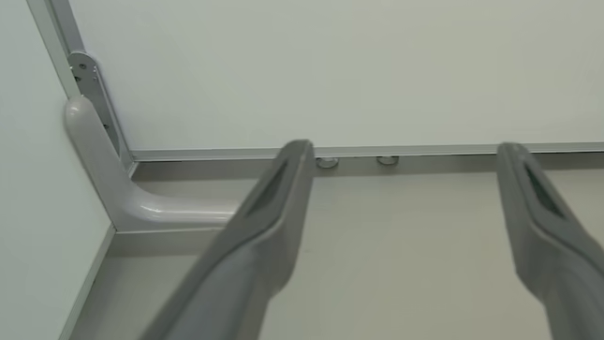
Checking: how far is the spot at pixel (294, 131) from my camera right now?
66 centimetres
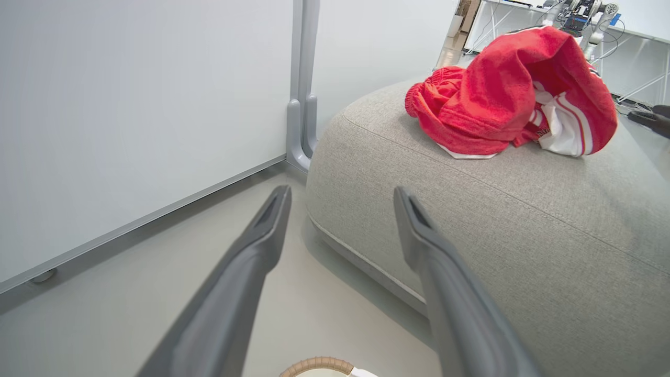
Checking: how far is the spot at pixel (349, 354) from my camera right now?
42 centimetres
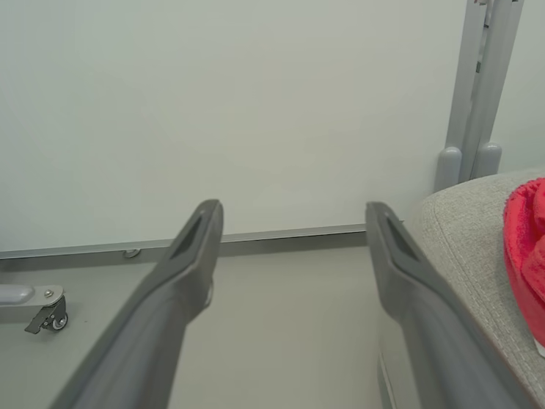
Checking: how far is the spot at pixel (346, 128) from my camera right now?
59 centimetres
